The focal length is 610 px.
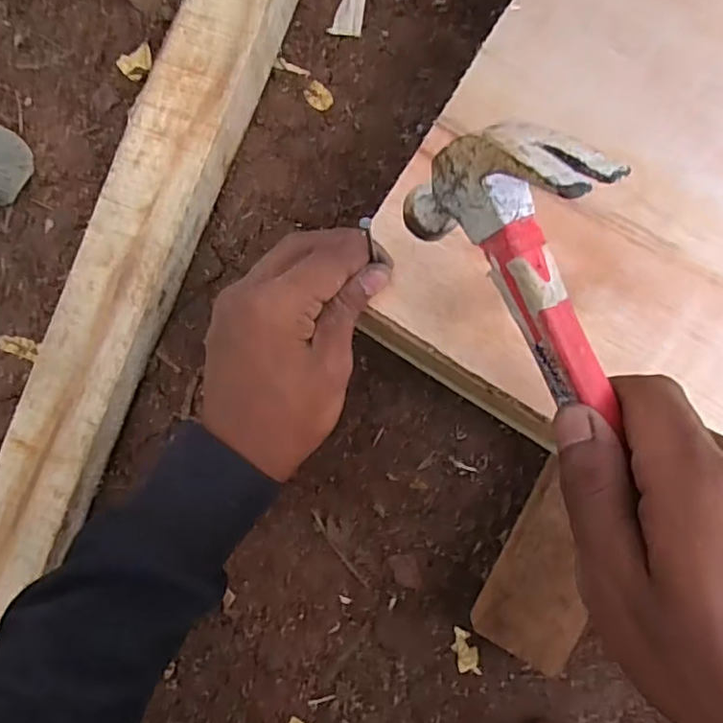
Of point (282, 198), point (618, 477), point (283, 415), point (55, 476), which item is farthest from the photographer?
point (282, 198)

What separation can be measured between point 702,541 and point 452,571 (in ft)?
0.826

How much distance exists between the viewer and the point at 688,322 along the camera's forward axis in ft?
1.031

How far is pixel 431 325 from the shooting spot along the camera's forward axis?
0.323 meters

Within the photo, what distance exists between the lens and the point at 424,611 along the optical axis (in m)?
0.406

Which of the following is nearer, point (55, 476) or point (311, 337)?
point (311, 337)

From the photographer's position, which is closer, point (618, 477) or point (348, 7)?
point (618, 477)

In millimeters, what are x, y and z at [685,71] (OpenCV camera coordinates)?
(174, -156, 332)

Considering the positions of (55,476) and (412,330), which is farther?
(55,476)

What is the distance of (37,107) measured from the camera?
45.2 cm

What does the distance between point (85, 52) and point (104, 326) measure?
0.221 metres

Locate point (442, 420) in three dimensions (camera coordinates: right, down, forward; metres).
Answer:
(0.055, 0.040, 0.413)

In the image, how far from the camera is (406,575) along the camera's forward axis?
40.8 cm

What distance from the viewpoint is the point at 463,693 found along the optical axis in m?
0.401

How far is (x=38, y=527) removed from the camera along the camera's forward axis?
0.381 meters

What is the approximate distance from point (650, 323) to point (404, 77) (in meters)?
0.244

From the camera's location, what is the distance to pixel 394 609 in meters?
0.407

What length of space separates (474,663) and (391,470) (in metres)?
0.138

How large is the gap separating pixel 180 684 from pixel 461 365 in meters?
0.301

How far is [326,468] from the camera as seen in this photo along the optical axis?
420 millimetres

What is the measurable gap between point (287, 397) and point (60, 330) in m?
0.196

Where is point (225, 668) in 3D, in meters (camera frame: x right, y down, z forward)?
(-0.094, 0.213, 0.415)

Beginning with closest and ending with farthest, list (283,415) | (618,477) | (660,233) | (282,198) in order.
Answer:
(618,477)
(283,415)
(660,233)
(282,198)
